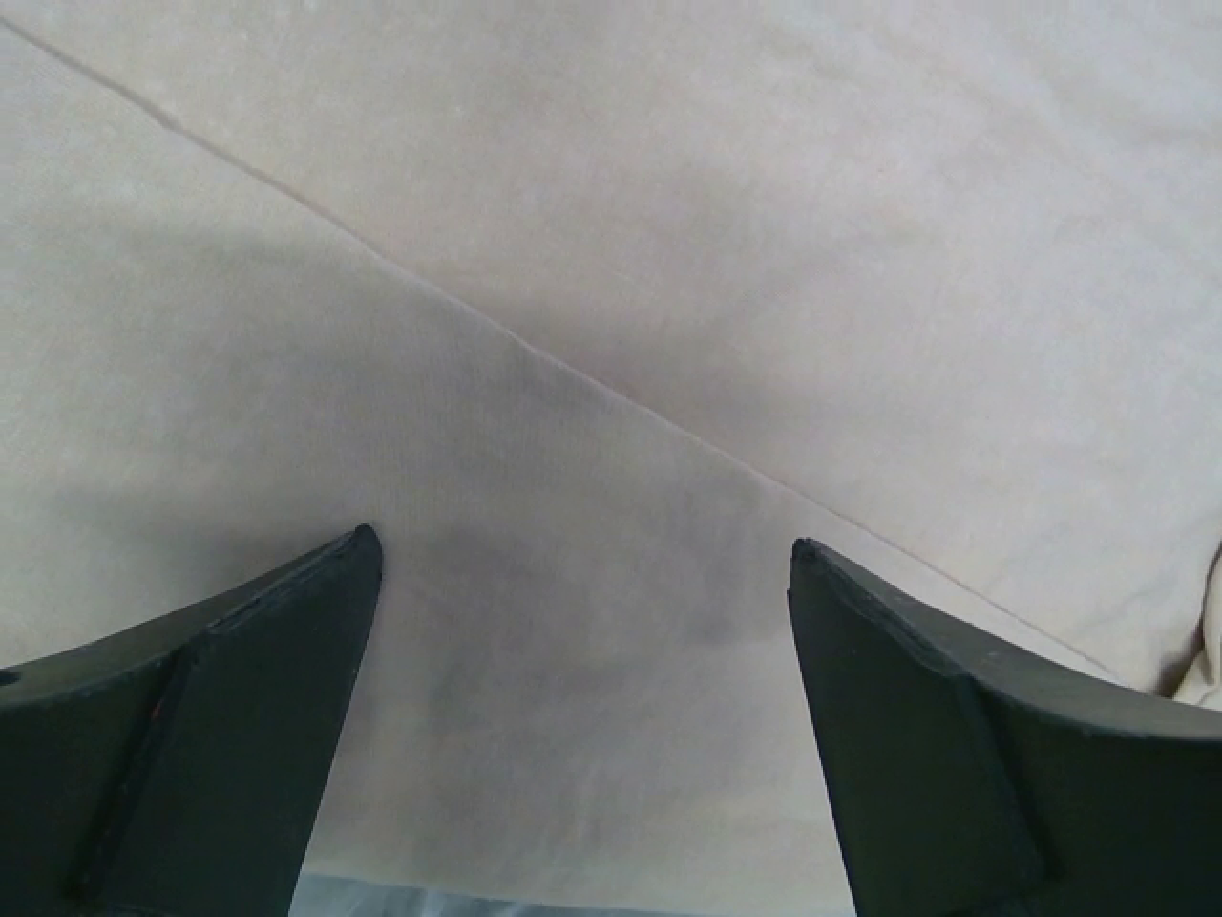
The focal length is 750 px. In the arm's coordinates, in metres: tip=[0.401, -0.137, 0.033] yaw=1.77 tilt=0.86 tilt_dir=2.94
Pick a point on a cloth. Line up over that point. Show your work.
Cloth: pixel (867, 272)
Going straight down, the gripper lands at: (546, 533)
Gap right in the image ≈ 0.086 m
Gap up in the image ≈ 0.062 m
Image right, in the arm's axes = (cos(yaw), sin(yaw)) = (cos(1.77), sin(1.77)) = (-0.198, 0.980)
Image up, in the arm's axes = (-sin(yaw), cos(yaw)) = (-0.980, -0.198)
Move = gap right · image right + gap up · image up = 0.086 · (-0.198, 0.980) + 0.062 · (-0.980, -0.198) = (-0.078, 0.072) m
Target = tip + move = (0.401, -0.137) + (-0.078, 0.072) = (0.323, -0.065) m
Length of the move = √((-0.078)² + 0.072²) = 0.106 m
Lined up already (within 0.02 m)? 0.106 ≥ 0.02, so no
